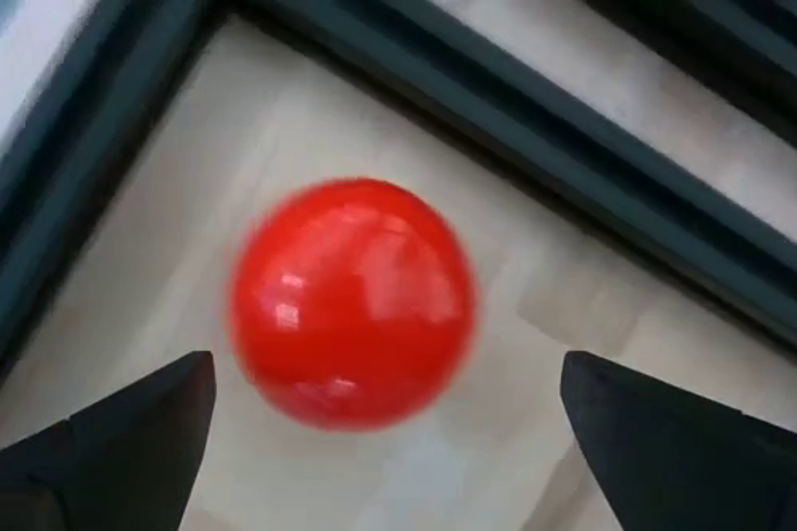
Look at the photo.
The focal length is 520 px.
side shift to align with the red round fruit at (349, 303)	Left: 1.2 centimeters
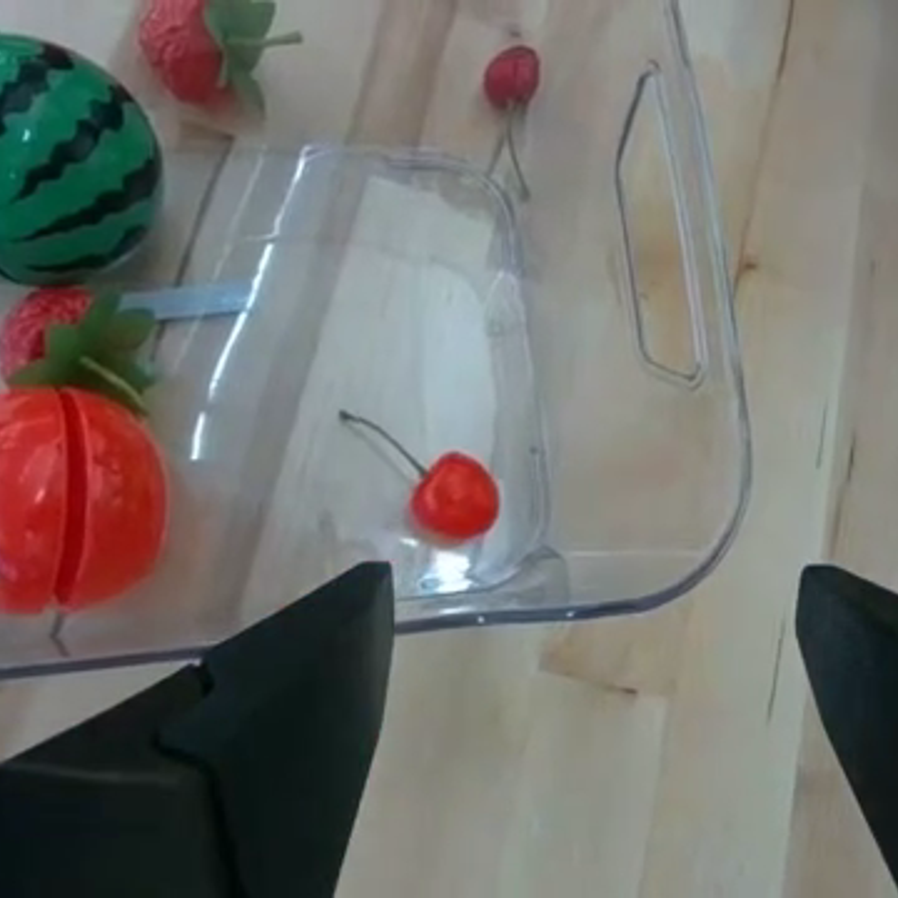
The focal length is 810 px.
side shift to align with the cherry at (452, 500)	Left: 3.1 centimeters
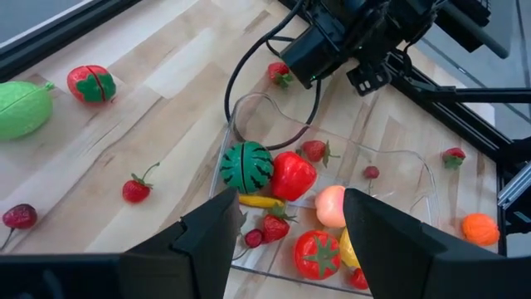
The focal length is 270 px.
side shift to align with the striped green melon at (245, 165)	Left: 3.5 centimeters
